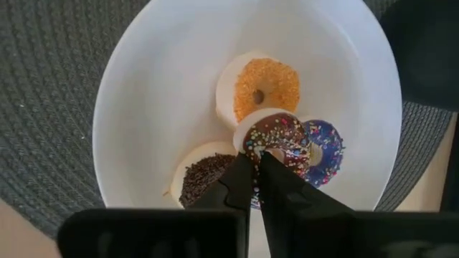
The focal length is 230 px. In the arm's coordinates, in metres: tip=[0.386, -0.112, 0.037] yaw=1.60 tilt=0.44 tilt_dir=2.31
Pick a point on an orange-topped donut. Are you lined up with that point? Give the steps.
Orange-topped donut: pixel (265, 89)
Where the gripper would land: (224, 152)
Offset right in the picture ≈ 0.015 m
Offset up in the picture ≈ 0.039 m
Picture right, in the arm's axes = (cos(yaw), sin(yaw)) = (cos(1.60), sin(1.60)) = (-0.029, 1.000)
Picture up, in the arm's axes = (-sin(yaw), cos(yaw)) = (-1.000, -0.029)
Move = offset right × picture right + offset up × picture up = 0.015 × (-0.029, 1.000) + 0.039 × (-1.000, -0.029) = (-0.039, 0.014) m
New position = tip + move = (0.386, -0.112) + (-0.039, 0.014) = (0.347, -0.098) m
Length of the move = √((-0.039)² + 0.014²) = 0.041 m
Lined up (within 0.02 m)? 0.041 ≥ 0.02, so no
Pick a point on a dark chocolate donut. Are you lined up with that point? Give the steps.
Dark chocolate donut: pixel (202, 175)
Where the gripper would land: (224, 152)
Offset right in the picture ≈ -0.019 m
Offset up in the picture ≈ -0.007 m
Picture right, in the arm's axes = (cos(yaw), sin(yaw)) = (cos(1.60), sin(1.60)) = (-0.029, 1.000)
Picture up, in the arm's axes = (-sin(yaw), cos(yaw)) = (-1.000, -0.029)
Move = offset right × picture right + offset up × picture up = -0.019 × (-0.029, 1.000) + (-0.007) × (-1.000, -0.029) = (0.008, -0.019) m
New position = tip + move = (0.386, -0.112) + (0.008, -0.019) = (0.394, -0.131) m
Length of the move = √(0.008² + (-0.019)²) = 0.021 m
Lined up (within 0.02 m)? 0.021 ≥ 0.02, so no
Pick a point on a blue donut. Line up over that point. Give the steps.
Blue donut: pixel (324, 152)
Where the gripper would land: (224, 152)
Offset right in the picture ≈ 0.061 m
Offset up in the picture ≈ 0.000 m
Picture right, in the arm's axes = (cos(yaw), sin(yaw)) = (cos(1.60), sin(1.60)) = (-0.029, 1.000)
Picture up, in the arm's axes = (-sin(yaw), cos(yaw)) = (-1.000, -0.029)
Move = offset right × picture right + offset up × picture up = 0.061 × (-0.029, 1.000) + 0.000 × (-1.000, -0.029) = (-0.002, 0.061) m
New position = tip + move = (0.386, -0.112) + (-0.002, 0.061) = (0.384, -0.051) m
Length of the move = √((-0.002)² + 0.061²) = 0.061 m
Already lined up (within 0.02 m)? 0.061 ≥ 0.02, so no
